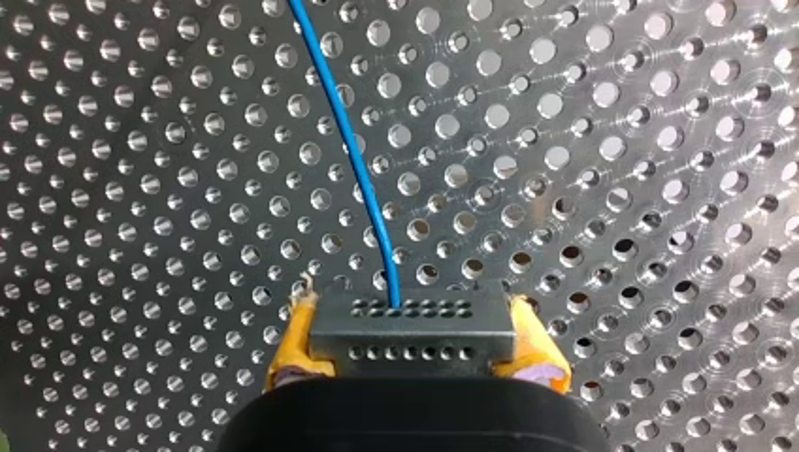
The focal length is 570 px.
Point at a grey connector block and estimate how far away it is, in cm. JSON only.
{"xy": [440, 338], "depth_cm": 11.2}
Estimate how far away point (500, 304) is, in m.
0.12
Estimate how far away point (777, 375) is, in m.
0.22
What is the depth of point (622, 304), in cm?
23.0
